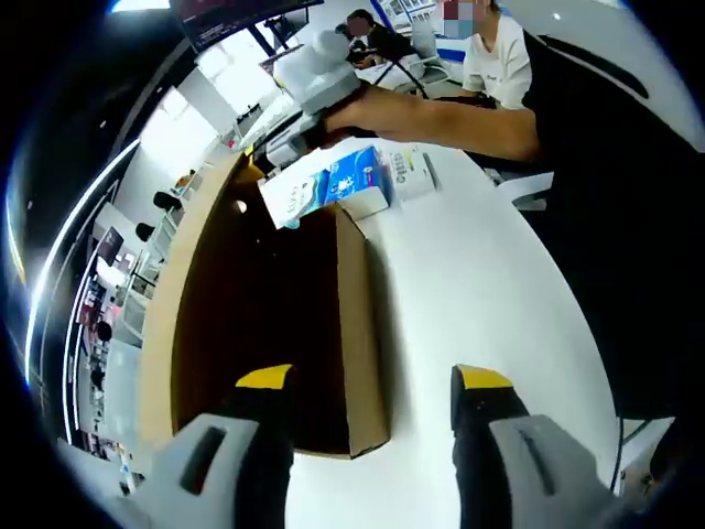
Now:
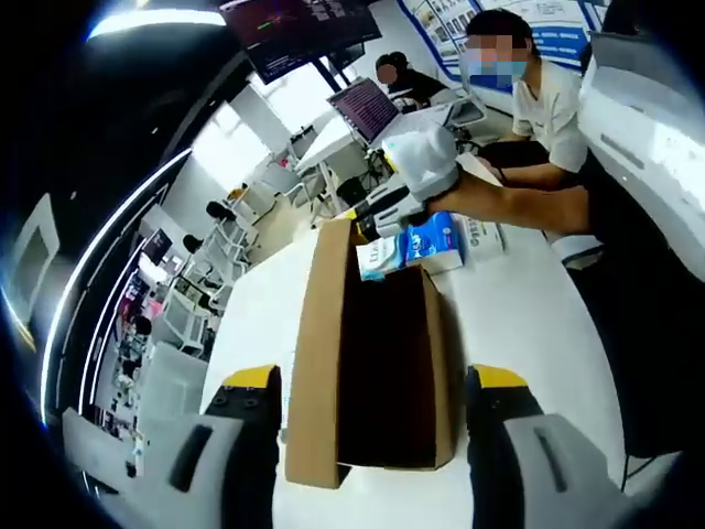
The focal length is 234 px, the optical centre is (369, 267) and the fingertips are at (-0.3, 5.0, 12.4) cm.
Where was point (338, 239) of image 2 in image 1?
[222, 172]
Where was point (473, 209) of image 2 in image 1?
[381, 124]
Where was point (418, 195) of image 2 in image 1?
[307, 107]
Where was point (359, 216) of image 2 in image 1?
[255, 148]
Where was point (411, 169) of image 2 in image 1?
[296, 76]
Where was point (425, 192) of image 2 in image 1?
[315, 102]
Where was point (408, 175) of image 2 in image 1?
[293, 84]
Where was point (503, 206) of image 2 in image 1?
[421, 120]
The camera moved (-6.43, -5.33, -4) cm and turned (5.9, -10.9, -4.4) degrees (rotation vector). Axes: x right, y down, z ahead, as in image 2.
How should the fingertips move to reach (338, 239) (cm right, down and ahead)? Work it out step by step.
In image 1: (222, 172)
Lens distortion: too large to triangulate
Depth ≈ 26.1 cm
Right of the camera = (x - centre x) · depth / focal length = (338 - 369) · 26.1 / 234 = -3.5 cm
Down from the camera = (y - centre y) · depth / focal length = (239 - 267) · 26.1 / 234 = -3.1 cm
Offset = (right, down, depth) - fingertips = (-3.5, -3.1, 26.1) - (-0.3, 5.0, 12.4) = (-3.2, -8.1, 13.7) cm
Between the fingers? no
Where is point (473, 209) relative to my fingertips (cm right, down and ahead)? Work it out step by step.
In image 1: (381, 124)
Lens distortion: too large to triangulate
Depth ≈ 24.6 cm
Right of the camera ≈ 12.0 cm
Down from the camera ≈ -6.7 cm
Offset = (right, down, depth) - fingertips = (12.0, -6.7, 24.6) - (-0.3, 5.0, 12.4) = (12.3, -11.7, 12.2) cm
Between the fingers? no
